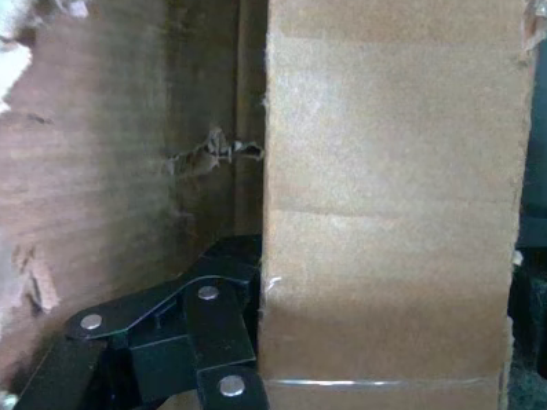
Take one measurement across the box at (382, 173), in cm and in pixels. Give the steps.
Physical size ~ 5.2 cm
Endpoints: (265, 170), (522, 178)
Size in pixels = sqrt((522 - 265)**2 + (178 - 170)**2) = 257 px
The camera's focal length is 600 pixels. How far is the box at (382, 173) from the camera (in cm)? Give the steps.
Distance = focal length * physical size / size in pixels = 600 * 5.2 / 257 = 12.1 cm
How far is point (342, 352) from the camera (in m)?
0.127
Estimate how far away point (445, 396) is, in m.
0.129
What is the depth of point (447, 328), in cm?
12.6
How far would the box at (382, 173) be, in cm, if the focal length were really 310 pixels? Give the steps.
Distance = focal length * physical size / size in pixels = 310 * 5.2 / 257 = 6.3 cm
